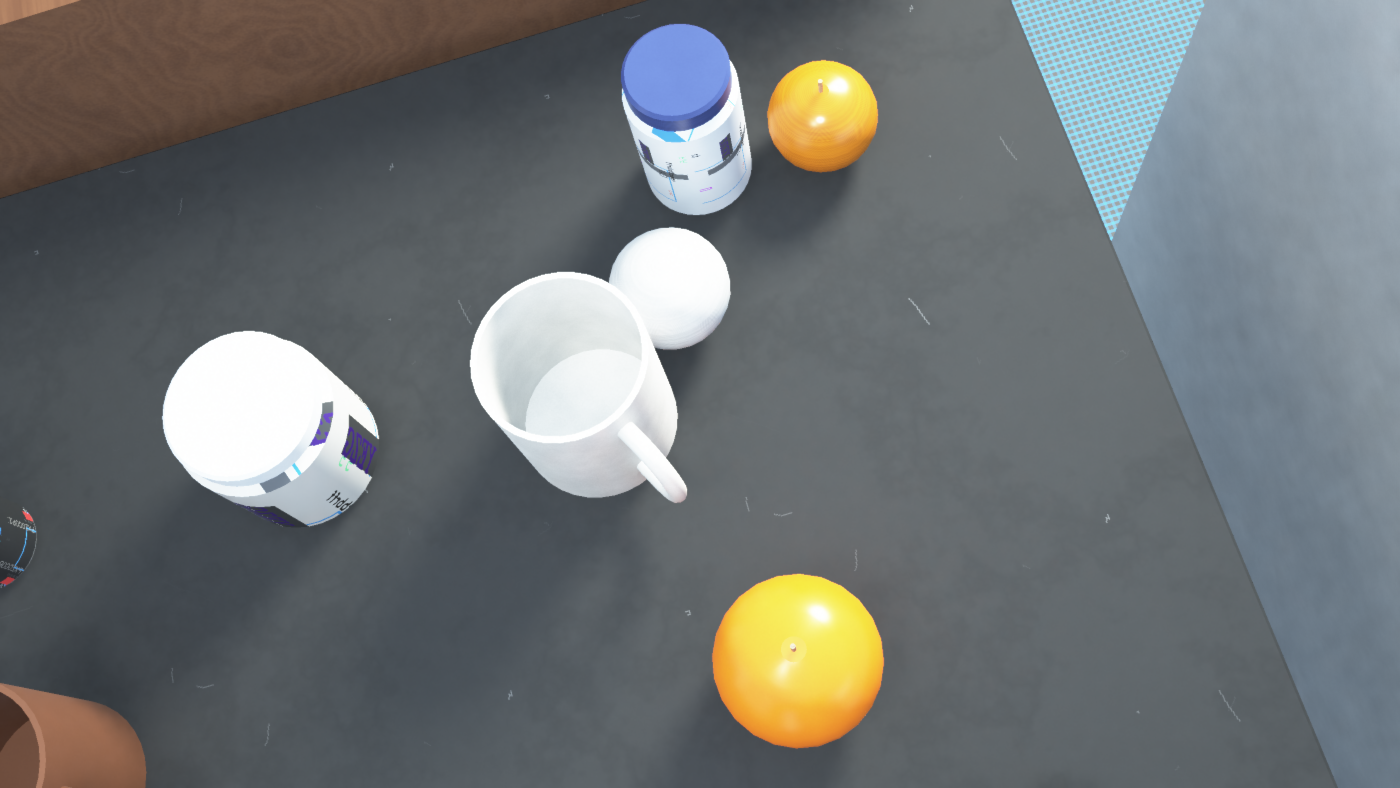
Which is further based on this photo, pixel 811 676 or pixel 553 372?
pixel 553 372

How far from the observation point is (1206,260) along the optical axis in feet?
4.074

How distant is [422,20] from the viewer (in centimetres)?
85.7

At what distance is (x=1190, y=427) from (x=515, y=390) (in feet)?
2.928

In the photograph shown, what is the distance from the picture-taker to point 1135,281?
57.51 inches

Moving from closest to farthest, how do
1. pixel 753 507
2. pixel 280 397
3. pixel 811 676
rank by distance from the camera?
pixel 811 676 → pixel 280 397 → pixel 753 507

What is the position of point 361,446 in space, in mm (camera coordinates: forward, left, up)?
(764, 184, -29)

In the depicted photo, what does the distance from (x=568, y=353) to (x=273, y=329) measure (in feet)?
0.596

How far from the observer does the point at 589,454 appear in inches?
27.39

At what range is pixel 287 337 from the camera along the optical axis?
0.825 meters

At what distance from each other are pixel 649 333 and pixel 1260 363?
665 millimetres

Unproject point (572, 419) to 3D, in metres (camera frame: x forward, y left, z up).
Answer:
(0.785, 0.071, -0.014)

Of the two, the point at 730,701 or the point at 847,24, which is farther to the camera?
the point at 847,24

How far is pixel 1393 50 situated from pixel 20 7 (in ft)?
2.579

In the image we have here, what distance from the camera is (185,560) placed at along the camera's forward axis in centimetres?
78.9

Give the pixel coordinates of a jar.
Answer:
(270, 429)

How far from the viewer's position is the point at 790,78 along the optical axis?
783 mm

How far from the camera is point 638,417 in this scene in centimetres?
69.5
